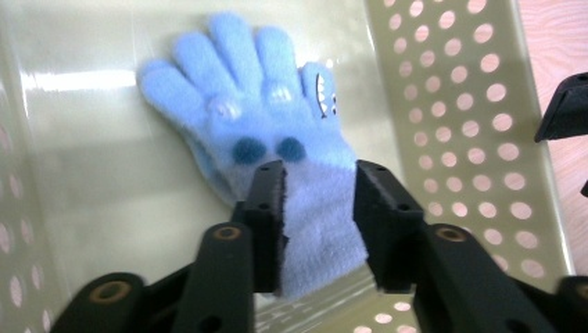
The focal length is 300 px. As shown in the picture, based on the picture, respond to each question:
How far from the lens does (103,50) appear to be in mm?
130

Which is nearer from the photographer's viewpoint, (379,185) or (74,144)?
(379,185)

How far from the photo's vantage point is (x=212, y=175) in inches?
5.03

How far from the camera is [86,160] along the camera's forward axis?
0.409 ft

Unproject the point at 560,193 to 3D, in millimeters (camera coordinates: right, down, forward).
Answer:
(281, 28, 314)

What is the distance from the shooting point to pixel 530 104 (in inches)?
5.48

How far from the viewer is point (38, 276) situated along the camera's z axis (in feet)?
0.339

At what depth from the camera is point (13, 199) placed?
96 mm

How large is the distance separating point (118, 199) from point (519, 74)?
191 millimetres

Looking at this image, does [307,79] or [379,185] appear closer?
[379,185]

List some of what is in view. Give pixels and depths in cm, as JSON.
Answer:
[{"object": "basket floor", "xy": [89, 158], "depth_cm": 12.5}, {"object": "glove", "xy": [278, 146], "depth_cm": 13.5}]

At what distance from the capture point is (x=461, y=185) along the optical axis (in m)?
0.173

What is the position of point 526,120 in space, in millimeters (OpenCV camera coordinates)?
(110, -22, 142)

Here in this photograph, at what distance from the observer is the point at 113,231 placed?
128 millimetres

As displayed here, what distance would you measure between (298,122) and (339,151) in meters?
0.026

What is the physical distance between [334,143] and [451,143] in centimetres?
7.3

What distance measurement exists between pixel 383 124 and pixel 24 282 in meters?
0.193

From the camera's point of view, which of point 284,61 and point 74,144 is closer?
point 74,144
